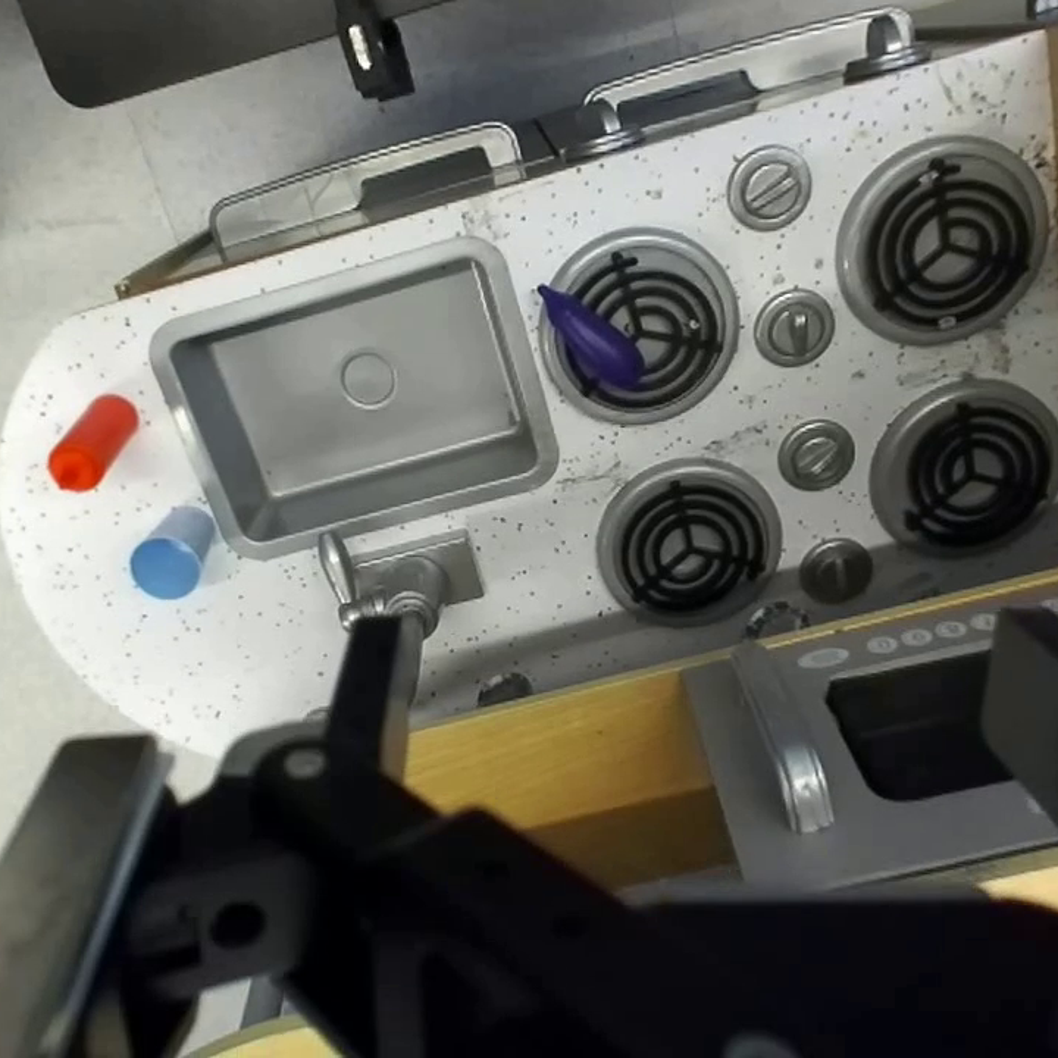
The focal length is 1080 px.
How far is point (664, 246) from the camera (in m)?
0.710
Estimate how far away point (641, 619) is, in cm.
80.4
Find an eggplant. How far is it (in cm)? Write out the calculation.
Pixel: (594, 343)
Edges: (544, 309), (641, 378)
Apparent size = sqrt((641 - 544)**2 + (378 - 309)**2) = 119 px
Physical size ~ 8.0 cm
Depth = focal length * physical size / apparent size = 1080 * 8.0 / 119 = 72.6 cm
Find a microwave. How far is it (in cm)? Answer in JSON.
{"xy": [900, 736], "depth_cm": 52.1}
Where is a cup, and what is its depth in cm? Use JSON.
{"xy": [169, 554], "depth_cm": 70.6}
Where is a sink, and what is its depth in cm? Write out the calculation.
Pixel: (460, 412)
Edges: (188, 451), (532, 353)
Apparent size = sqrt((532 - 188)**2 + (451 - 353)**2) = 358 px
Physical size ~ 24.9 cm
Depth = focal length * physical size / apparent size = 1080 * 24.9 / 358 = 75.1 cm
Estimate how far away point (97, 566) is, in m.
0.790
